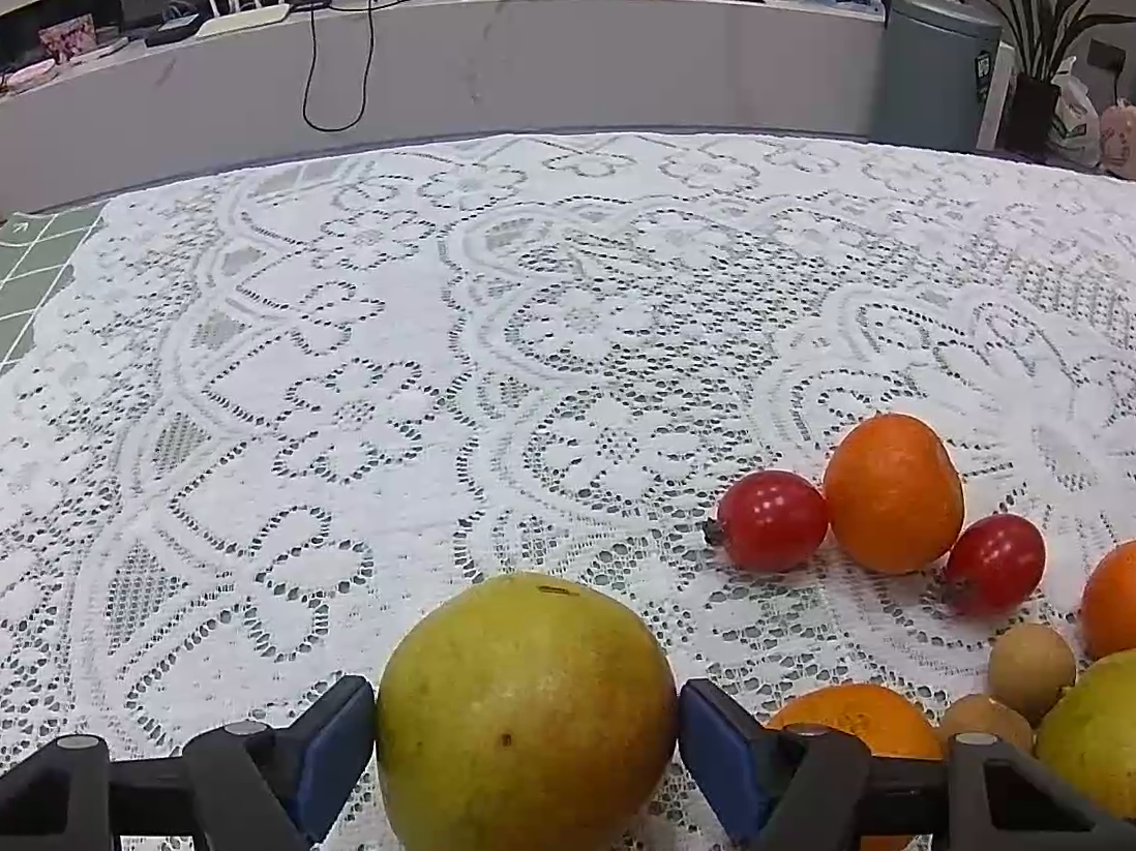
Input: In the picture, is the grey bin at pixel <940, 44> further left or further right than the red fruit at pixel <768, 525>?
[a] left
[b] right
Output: b
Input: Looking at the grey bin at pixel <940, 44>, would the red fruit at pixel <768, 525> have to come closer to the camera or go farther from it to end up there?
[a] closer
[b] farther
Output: b
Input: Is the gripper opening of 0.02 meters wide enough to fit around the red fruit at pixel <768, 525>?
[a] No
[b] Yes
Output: a
